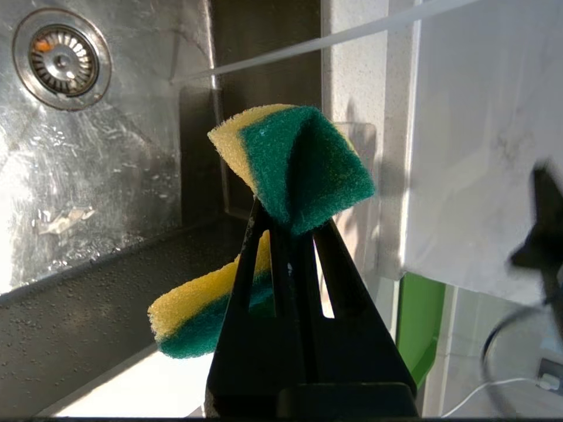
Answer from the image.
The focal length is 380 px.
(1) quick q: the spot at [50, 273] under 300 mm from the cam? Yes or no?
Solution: no
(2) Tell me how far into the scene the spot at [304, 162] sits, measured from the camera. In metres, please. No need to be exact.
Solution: It's 0.11 m away.
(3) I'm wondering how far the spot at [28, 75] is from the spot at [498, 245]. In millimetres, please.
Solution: The distance is about 697 mm.
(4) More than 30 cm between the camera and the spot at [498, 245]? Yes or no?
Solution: yes
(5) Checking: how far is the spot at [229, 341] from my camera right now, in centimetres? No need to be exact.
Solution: Looks like 8 cm.
